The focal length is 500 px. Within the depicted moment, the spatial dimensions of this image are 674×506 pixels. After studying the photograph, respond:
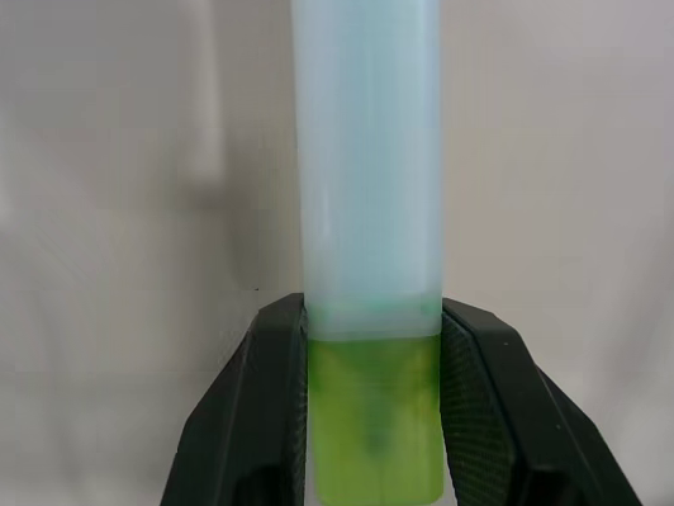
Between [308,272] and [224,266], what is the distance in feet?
0.139

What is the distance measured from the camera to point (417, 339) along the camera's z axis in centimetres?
8.6

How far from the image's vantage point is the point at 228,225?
0.402 ft

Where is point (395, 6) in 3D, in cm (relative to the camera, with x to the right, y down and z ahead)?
(0.9, -3.9, 8.0)

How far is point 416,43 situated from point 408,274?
38 millimetres

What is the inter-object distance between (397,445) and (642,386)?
0.278 feet

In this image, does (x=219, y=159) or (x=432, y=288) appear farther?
(x=219, y=159)

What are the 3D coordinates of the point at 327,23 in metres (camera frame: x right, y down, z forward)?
(-0.002, -0.037, 0.082)

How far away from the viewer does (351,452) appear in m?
0.090

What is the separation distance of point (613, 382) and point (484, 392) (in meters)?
0.088

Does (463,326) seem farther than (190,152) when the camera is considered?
No

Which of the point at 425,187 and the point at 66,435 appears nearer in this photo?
the point at 425,187

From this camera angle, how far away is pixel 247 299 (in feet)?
0.411

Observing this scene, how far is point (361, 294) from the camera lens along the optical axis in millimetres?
86

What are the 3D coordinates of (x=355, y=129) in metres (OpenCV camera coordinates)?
(0.003, -0.020, 0.083)

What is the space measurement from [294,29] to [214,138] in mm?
40

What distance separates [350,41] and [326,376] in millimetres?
56

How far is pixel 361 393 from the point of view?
8.8 cm

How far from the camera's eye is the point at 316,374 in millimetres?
88

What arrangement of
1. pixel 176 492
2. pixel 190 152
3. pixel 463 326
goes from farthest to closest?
pixel 190 152 > pixel 463 326 > pixel 176 492

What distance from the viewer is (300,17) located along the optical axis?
8.5 cm

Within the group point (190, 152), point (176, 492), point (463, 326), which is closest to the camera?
point (176, 492)

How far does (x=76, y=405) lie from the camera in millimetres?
135
